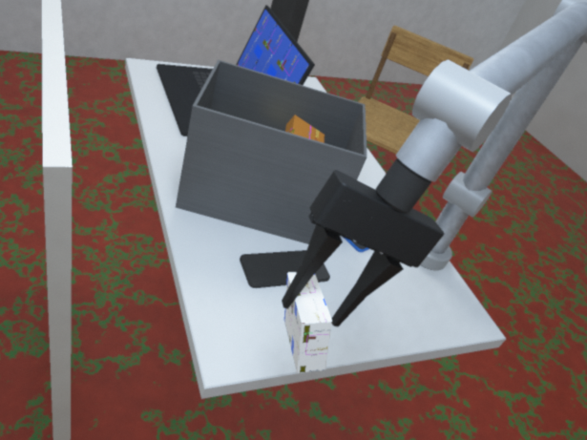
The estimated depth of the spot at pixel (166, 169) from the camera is 104.7 cm.
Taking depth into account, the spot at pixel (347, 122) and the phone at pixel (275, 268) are 34.3 cm apart.
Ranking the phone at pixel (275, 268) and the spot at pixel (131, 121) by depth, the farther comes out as the spot at pixel (131, 121).
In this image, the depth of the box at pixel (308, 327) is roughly 52.2 cm.
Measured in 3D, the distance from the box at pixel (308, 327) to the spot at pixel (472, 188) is 53.6 cm.
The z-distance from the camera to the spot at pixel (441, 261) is 101.9 cm.
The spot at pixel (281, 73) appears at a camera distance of 123.9 cm.
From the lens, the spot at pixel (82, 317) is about 179.9 cm away.
